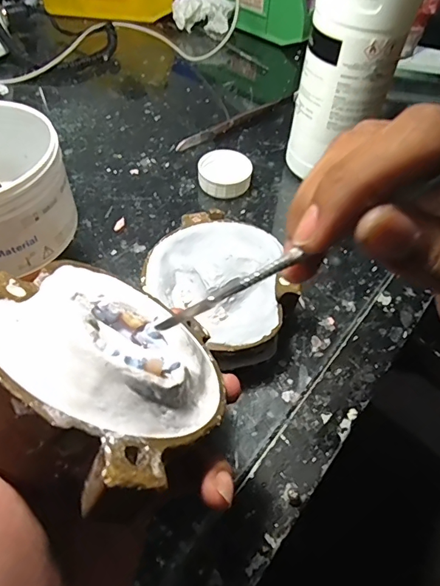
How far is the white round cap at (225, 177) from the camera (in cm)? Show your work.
Edge pixels: (197, 173), (252, 173)
True size ≈ 4.7 cm
Apparent size = 252 - 197 = 55 px
Focal length ≈ 440 px
Depth = focal length · true size / apparent size = 440 · 4.7 / 55 = 37.6 cm
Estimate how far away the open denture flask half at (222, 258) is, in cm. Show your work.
Edge pixels: (161, 238), (274, 354)
True size ≈ 10.7 cm
Apparent size = √((274 - 161)² + (354 - 238)²) = 162 px
Depth = focal length · true size / apparent size = 440 · 10.7 / 162 = 29.1 cm
